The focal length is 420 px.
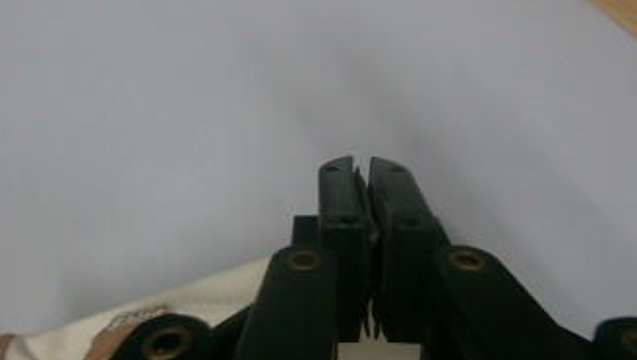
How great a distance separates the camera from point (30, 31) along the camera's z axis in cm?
17.2

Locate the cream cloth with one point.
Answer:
[45,351]

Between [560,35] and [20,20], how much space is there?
0.751 feet

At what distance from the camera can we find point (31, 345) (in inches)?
4.29

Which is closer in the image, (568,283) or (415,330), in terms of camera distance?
(415,330)

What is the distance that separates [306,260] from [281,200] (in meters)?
0.07

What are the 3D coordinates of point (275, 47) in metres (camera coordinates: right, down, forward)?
(-0.017, -0.055, 0.172)

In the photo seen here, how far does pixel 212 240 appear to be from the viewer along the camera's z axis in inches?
5.49

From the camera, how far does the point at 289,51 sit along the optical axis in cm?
17.1

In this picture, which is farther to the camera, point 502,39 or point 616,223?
point 502,39

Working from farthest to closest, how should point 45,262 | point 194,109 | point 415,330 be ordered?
1. point 194,109
2. point 45,262
3. point 415,330

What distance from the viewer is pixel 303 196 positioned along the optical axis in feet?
0.48

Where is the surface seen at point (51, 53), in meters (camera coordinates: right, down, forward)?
(-0.108, -0.051, 0.168)

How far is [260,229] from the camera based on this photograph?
0.14m

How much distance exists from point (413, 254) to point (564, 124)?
116mm

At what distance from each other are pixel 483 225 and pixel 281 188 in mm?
70

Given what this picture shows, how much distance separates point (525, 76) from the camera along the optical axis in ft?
0.55

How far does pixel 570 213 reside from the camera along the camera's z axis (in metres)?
0.15
